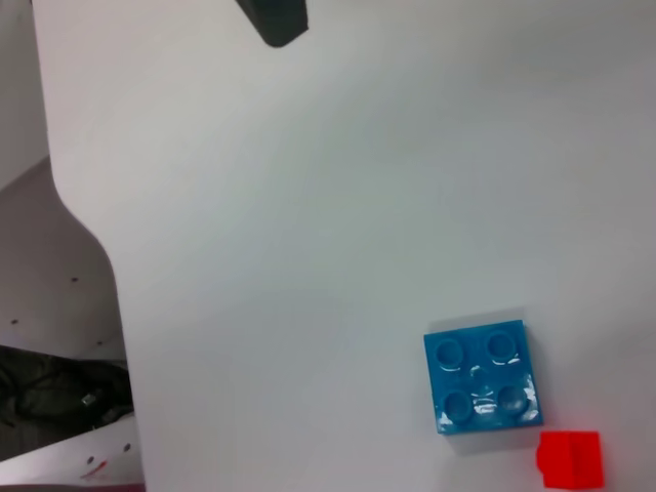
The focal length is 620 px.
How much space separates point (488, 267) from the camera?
0.206 metres

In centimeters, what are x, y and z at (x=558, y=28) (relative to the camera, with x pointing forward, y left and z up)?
(22.0, -7.9, 7.8)

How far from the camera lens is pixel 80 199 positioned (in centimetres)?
27.6

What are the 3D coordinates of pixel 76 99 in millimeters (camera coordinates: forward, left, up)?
(292, 120, 70)

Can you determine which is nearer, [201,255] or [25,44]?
[201,255]

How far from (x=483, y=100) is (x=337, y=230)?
0.069m

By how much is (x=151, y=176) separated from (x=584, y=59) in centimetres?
17.4

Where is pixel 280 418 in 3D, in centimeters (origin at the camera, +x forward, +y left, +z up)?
(21.7, 1.9, -5.9)

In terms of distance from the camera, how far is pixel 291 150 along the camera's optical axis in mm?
245

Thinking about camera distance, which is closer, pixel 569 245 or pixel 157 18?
pixel 569 245

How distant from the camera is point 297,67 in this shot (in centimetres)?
25.4

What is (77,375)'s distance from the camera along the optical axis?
99.0 centimetres

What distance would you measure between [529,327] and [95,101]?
0.215 m

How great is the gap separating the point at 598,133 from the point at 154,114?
180 mm

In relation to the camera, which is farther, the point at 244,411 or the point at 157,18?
the point at 157,18

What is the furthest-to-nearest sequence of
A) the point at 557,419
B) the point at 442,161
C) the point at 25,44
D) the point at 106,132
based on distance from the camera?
the point at 25,44
the point at 106,132
the point at 442,161
the point at 557,419

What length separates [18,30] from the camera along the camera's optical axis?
2.186 feet

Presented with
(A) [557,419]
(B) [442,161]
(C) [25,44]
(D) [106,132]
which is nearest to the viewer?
(A) [557,419]

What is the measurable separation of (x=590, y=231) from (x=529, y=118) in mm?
45

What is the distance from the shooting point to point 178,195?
25.8 cm

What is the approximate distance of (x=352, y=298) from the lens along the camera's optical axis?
0.220 meters

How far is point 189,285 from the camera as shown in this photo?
24.5 cm

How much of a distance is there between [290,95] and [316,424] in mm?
129
